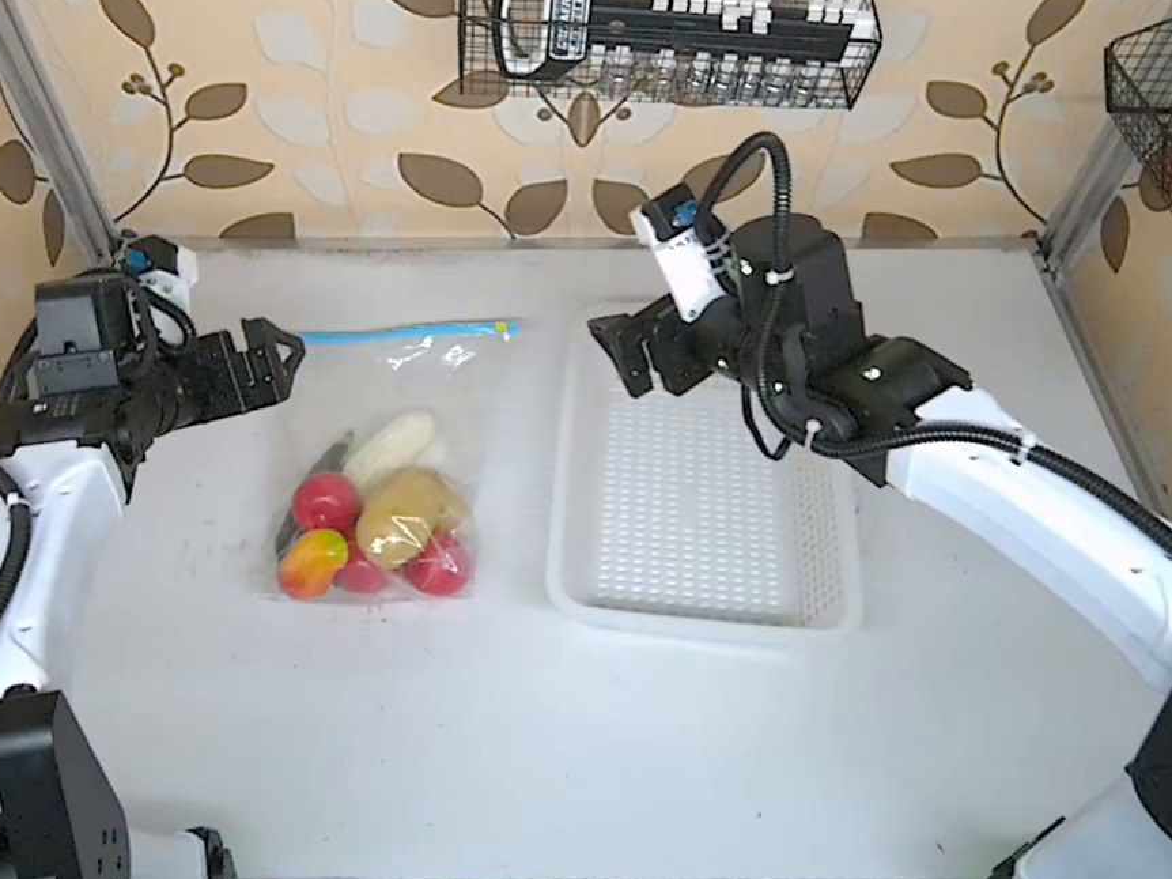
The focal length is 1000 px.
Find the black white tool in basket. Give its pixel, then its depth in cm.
(549, 18), 84.9 cm
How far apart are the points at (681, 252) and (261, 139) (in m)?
0.61
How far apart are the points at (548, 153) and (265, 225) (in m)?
0.36
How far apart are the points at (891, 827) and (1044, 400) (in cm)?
50.3
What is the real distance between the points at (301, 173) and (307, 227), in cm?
9.2
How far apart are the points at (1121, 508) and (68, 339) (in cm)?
60.8
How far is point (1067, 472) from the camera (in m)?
0.51
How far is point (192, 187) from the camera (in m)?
1.21
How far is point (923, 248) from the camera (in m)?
1.23
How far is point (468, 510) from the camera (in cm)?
99.4
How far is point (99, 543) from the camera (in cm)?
56.1
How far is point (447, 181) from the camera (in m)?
1.19
